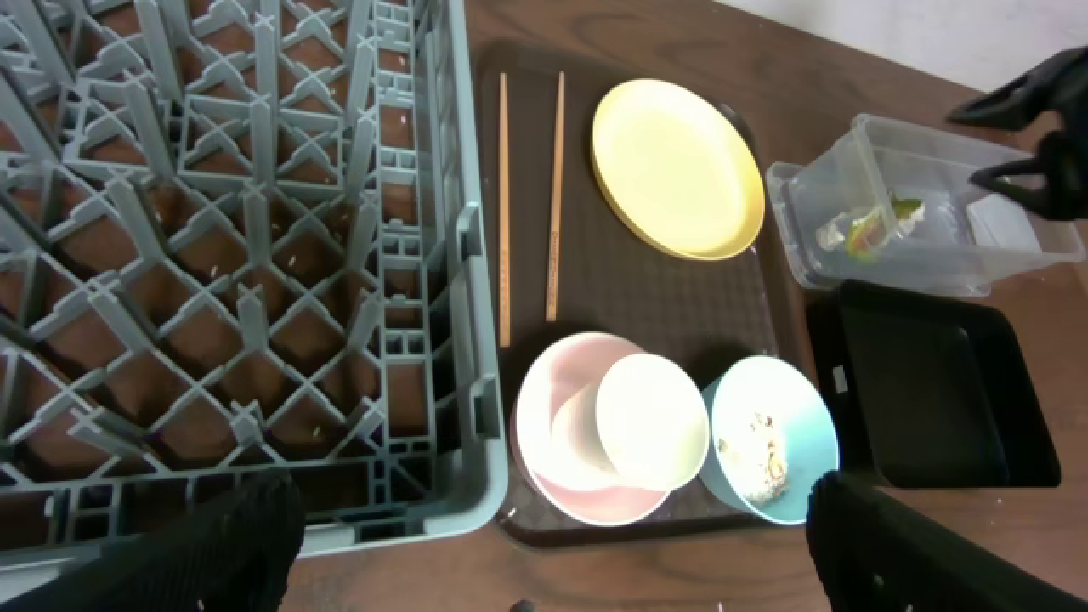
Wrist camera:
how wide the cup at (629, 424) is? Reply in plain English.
The cup at (629, 424) is approximately 9.7 cm in width.
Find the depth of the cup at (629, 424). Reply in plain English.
In camera coordinates, the cup at (629, 424) has a depth of 30.7 cm.
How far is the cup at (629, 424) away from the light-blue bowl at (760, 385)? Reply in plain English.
Measured point to point, the cup at (629, 424) and the light-blue bowl at (760, 385) are 18.2 cm apart.
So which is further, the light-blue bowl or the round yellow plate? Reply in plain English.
As for the light-blue bowl and the round yellow plate, the farther away is the round yellow plate.
